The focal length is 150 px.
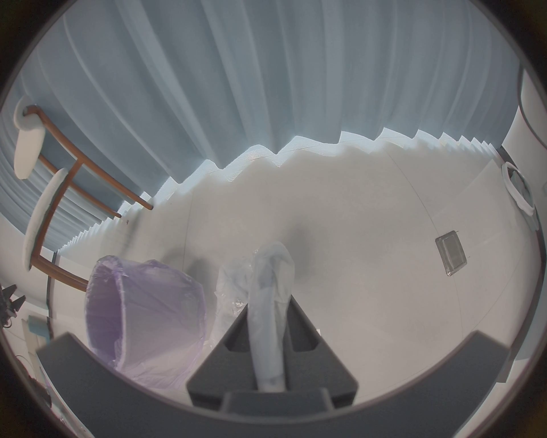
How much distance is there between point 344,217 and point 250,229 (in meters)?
0.270

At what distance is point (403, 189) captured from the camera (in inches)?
15.09

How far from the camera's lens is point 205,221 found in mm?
480

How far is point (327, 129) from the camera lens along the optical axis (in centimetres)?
45.2

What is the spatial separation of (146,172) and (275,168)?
0.561 metres

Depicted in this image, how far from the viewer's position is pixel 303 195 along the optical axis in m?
0.448

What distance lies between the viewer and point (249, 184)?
51.8 centimetres

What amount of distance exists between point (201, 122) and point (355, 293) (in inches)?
24.41

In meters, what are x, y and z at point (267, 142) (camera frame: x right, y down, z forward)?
(-0.021, -0.287, 0.514)

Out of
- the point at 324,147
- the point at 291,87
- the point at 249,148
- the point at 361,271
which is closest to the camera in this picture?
the point at 361,271

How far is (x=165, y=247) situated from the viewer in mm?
469

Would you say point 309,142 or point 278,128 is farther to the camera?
point 309,142

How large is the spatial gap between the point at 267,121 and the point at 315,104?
0.167 metres

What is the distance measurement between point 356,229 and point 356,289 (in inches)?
6.12

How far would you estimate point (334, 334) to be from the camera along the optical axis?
264 millimetres

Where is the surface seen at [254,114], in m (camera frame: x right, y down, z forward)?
(-0.063, -0.353, 0.435)

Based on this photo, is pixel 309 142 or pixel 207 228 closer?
pixel 207 228

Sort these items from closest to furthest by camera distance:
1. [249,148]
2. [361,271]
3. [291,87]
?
[361,271] → [291,87] → [249,148]

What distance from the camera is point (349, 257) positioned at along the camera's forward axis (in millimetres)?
336

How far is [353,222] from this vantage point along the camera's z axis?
1.230 ft

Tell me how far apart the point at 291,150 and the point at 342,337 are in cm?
62.6

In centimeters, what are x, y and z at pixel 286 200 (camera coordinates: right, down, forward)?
(4.3, -5.9, 45.2)

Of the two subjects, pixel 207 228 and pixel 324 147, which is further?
pixel 324 147
